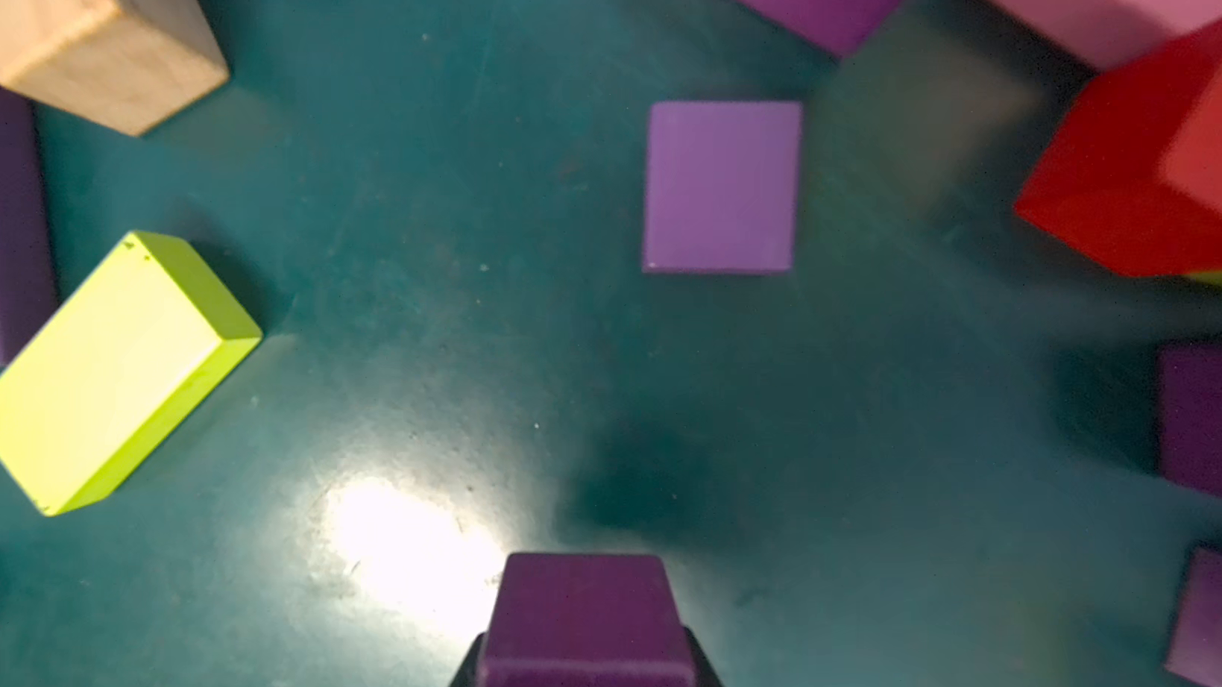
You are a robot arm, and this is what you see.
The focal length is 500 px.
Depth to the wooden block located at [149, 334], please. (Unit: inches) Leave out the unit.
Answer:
4.3
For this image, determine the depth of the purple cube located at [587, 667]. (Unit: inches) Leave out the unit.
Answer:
2.7
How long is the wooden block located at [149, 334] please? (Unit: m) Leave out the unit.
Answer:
0.063
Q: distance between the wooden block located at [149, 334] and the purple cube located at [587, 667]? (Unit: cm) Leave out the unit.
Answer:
11.3
